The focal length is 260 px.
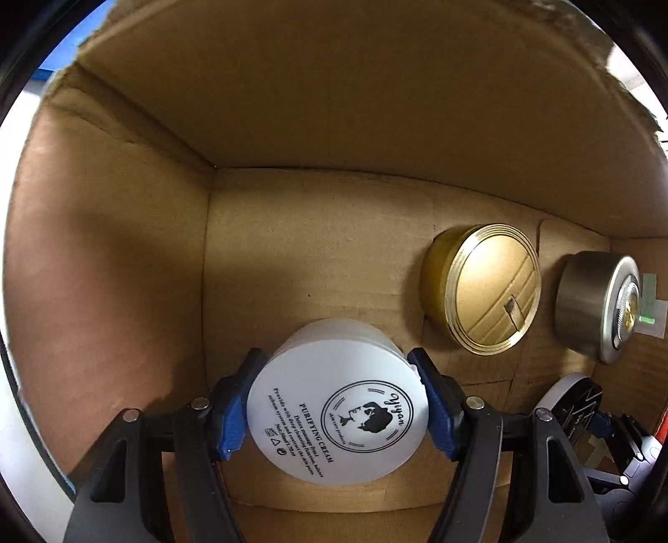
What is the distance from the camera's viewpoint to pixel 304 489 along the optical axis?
0.453ft

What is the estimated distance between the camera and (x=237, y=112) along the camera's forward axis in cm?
7.1

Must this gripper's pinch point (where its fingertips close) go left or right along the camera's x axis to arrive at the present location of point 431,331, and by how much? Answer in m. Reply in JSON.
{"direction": "right", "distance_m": 0.051}

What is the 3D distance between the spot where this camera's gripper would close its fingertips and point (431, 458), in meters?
0.107

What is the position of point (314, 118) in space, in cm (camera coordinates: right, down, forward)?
(-0.7, -5.9, 7.7)

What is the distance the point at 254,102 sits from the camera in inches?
2.63

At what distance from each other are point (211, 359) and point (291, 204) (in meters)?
0.096

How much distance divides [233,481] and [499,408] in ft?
0.654

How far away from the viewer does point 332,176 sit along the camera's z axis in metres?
0.119

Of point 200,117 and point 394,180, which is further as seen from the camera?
point 394,180

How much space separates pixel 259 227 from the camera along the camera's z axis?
12.1 centimetres

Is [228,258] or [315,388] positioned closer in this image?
[315,388]

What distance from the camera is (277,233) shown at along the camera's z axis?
0.399 feet

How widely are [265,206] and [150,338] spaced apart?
0.270ft

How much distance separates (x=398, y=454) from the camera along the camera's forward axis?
0.076m

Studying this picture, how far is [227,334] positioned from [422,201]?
0.123m

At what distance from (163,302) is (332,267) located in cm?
8.1

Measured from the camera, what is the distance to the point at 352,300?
0.125 meters

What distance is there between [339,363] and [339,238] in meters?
0.066

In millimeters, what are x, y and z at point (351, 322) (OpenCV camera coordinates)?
(7, 17, 109)

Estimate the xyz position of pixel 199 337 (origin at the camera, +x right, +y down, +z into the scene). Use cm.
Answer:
(-7.5, 2.9, 12.5)

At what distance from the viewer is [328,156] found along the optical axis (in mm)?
106

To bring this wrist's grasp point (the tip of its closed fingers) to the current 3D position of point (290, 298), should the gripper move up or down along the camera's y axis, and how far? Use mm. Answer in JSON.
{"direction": "up", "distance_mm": 28}

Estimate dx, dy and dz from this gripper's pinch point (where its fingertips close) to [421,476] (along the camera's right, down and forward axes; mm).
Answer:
(62, 104, 8)

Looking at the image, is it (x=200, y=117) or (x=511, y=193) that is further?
(x=511, y=193)
